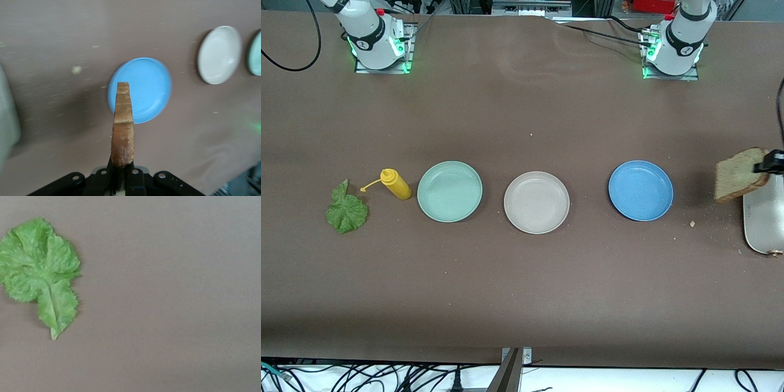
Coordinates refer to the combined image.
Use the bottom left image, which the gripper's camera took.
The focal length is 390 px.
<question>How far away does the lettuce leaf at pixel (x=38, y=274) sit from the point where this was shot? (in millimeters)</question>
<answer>536</answer>
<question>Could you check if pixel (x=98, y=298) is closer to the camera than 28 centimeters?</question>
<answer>No</answer>
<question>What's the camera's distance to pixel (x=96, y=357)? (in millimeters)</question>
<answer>579</answer>
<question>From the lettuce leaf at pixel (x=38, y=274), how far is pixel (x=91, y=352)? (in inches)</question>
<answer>5.5</answer>
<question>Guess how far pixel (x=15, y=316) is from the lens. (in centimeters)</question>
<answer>55.5</answer>
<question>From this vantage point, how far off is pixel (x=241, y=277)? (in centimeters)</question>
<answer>59.0</answer>
